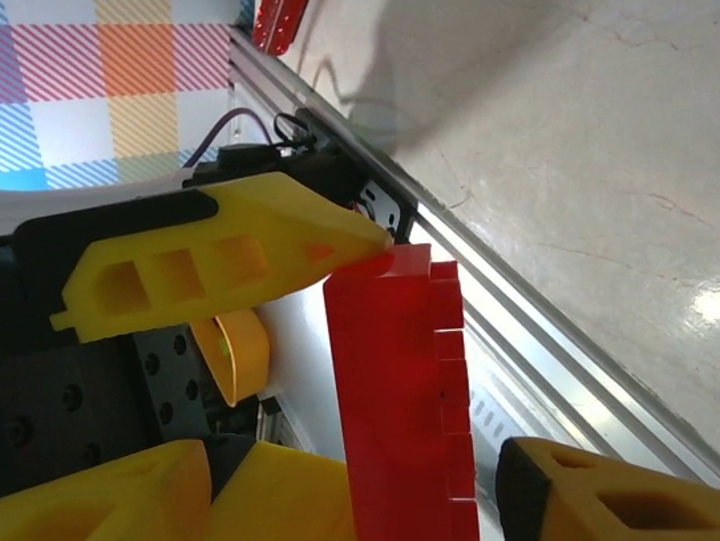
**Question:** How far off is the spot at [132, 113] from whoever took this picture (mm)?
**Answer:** 673 millimeters

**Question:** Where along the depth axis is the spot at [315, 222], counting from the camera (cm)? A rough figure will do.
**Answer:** 10 centimeters

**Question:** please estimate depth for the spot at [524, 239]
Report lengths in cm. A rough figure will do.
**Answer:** 34 centimeters

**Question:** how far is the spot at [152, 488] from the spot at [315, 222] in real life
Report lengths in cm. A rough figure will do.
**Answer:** 5 centimeters

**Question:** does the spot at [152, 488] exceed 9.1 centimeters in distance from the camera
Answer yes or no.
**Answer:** no

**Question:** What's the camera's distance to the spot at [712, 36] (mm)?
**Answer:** 223 millimeters

